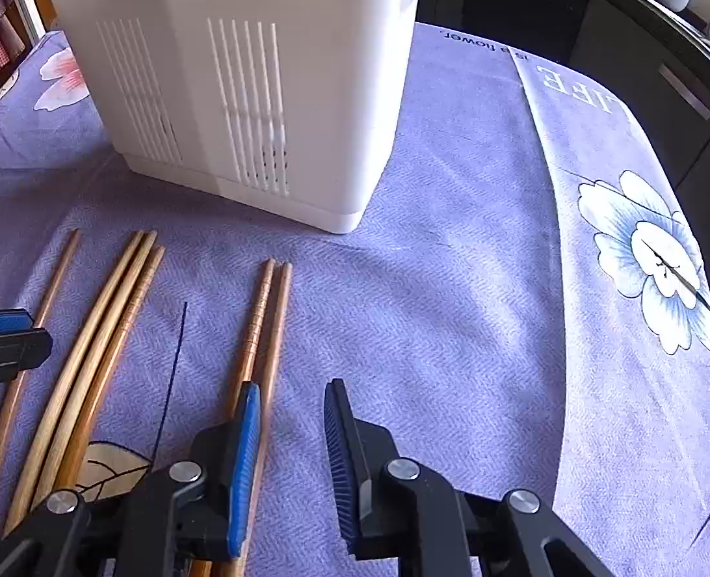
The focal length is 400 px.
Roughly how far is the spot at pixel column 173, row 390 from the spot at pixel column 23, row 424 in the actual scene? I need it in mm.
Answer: 72 millimeters.
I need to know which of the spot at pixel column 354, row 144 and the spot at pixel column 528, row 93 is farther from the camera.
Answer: The spot at pixel column 528, row 93.
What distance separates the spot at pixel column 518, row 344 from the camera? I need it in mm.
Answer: 158 millimeters.
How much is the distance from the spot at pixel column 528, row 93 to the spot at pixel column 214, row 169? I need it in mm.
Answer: 248 millimeters.
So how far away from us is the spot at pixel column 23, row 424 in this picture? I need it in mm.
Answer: 114 millimeters.
